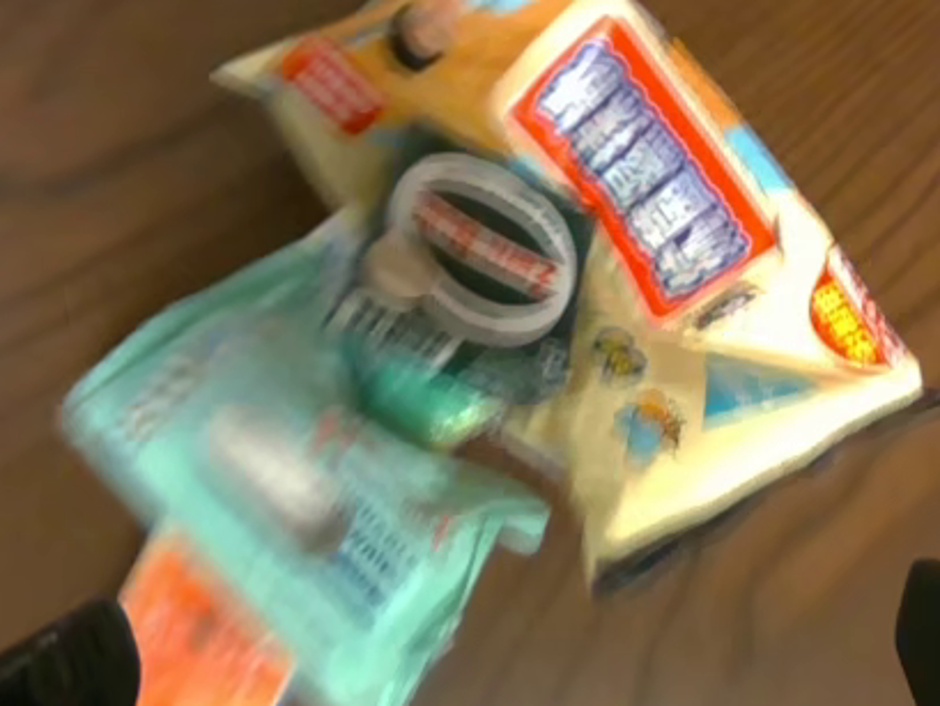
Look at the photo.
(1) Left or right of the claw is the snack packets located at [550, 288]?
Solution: right
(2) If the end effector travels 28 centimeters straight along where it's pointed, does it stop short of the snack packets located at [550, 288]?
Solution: no
